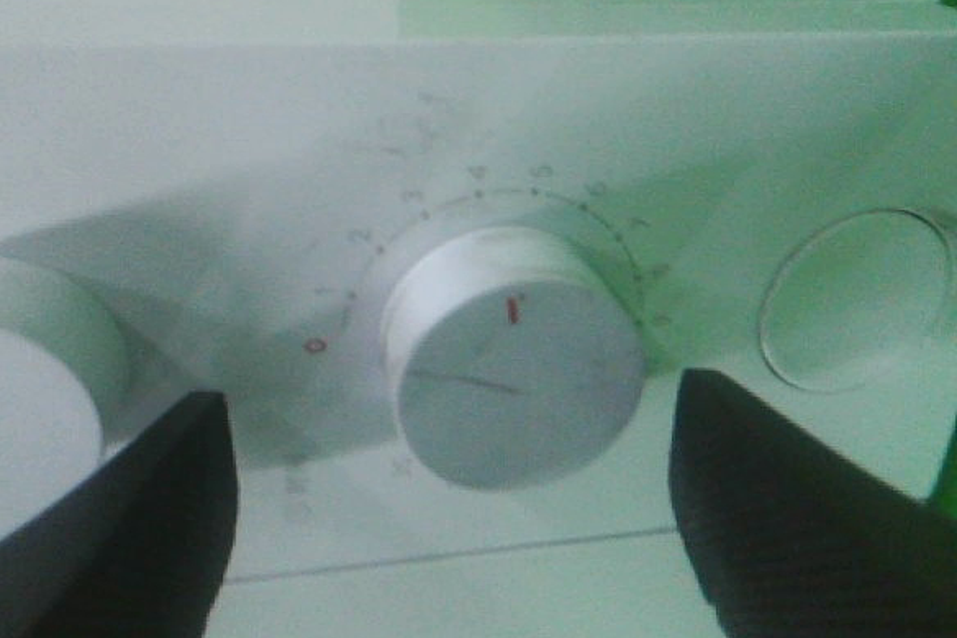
1. Work out how the tool tip must move in its own frame to touch the round button.
A: right 7 cm, up 2 cm and forward 1 cm
B: left 7 cm, up 2 cm and forward 1 cm
A: right 7 cm, up 2 cm and forward 1 cm
2. distance from camera to the white dial?
A: 11 cm
B: 16 cm
A: 11 cm
3. Do we move right or left to line up with the white dial?
A: right
B: left
A: right
